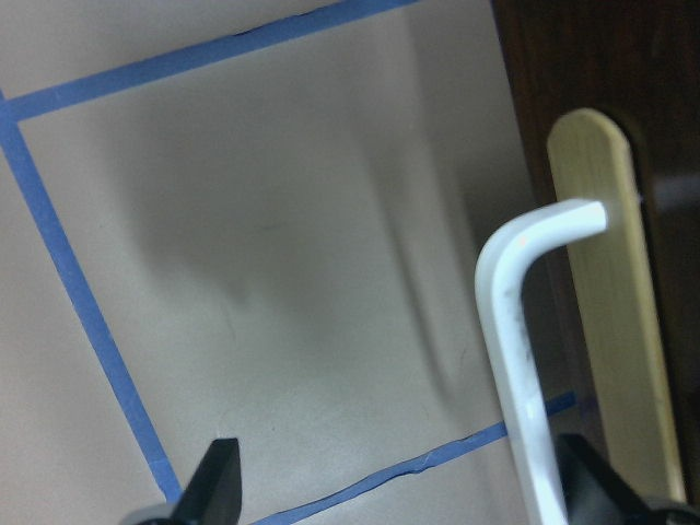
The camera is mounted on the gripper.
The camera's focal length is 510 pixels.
To line the gripper up with the white bent rod at pixel 509,306, it needs to move 1.4 inches right.
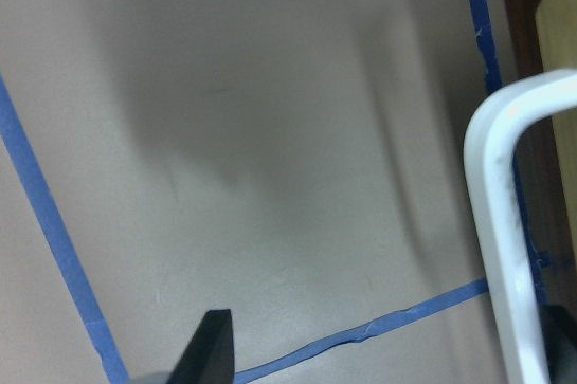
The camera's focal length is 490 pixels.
To line the gripper up with the white hook at pixel 507,203, it needs to move 1.7 inches right.
